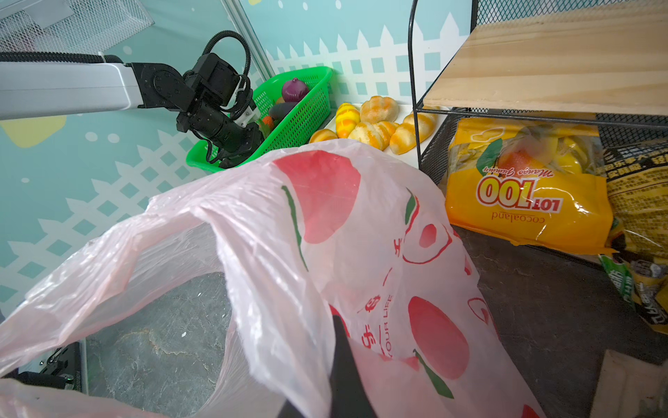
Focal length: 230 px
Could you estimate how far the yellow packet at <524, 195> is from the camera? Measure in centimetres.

Measured from the camera, the yellow packet at <524, 195> is 23.0 cm away.

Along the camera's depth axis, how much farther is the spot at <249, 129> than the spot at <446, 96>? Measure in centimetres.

The range offset of the spot at <249, 129> beyond the spot at <446, 96> is 27.3 cm.

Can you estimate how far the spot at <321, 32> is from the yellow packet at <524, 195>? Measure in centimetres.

The Euclidean distance from the yellow packet at <524, 195> to the spot at <321, 32> measures 52.5 cm.

